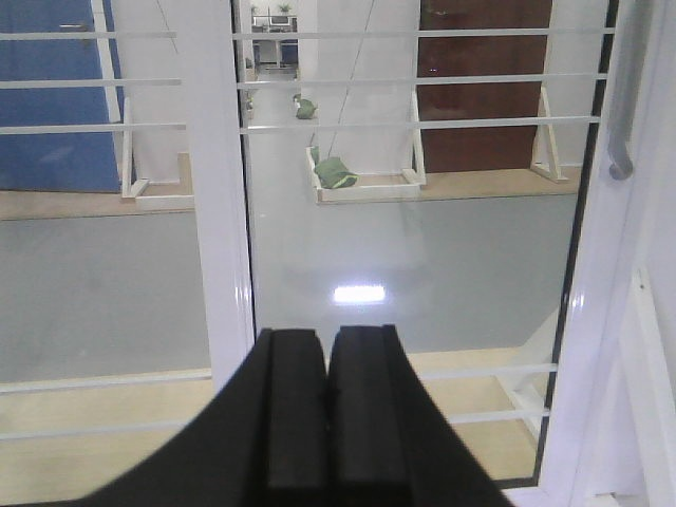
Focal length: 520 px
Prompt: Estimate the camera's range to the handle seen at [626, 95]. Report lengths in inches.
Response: approximately 32.3 inches

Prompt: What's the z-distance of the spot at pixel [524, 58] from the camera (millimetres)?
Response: approximately 826 millimetres

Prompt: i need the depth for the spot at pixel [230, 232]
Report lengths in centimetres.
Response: approximately 84.8 centimetres

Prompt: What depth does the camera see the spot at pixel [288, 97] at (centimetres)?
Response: approximately 81.9 centimetres

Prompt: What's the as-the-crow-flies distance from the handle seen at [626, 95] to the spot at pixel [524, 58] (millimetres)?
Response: approximately 168 millimetres

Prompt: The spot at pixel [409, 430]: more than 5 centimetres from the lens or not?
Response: yes

